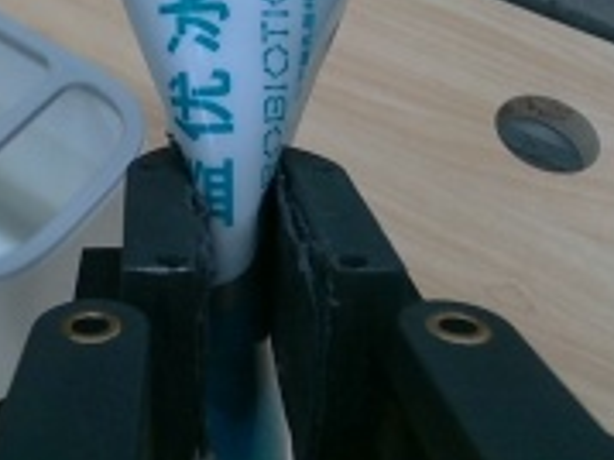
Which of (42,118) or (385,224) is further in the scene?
(385,224)

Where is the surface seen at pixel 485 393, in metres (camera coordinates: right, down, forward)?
(0.014, 0.013, 0.068)

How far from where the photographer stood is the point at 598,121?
402 millimetres

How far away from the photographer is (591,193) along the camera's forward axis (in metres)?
0.376

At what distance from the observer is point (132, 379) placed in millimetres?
64

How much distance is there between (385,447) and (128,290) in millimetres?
31

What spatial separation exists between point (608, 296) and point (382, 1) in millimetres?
192

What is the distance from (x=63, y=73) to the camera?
0.685ft

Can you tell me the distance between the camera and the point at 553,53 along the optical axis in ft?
1.393

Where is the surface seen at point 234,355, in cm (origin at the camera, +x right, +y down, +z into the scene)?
(-1.0, 1.6, 10.0)

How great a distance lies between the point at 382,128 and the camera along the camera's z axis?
0.374 metres

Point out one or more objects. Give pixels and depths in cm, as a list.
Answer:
- round grey insert (543, 128): 39.4 cm

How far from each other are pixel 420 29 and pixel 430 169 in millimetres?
97

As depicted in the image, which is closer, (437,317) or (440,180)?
(437,317)

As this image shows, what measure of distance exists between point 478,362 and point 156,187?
0.042 meters

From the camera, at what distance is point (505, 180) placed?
0.371m

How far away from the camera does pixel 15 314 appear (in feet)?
0.652

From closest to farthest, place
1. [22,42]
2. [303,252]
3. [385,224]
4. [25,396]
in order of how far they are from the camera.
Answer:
[25,396] < [303,252] < [22,42] < [385,224]
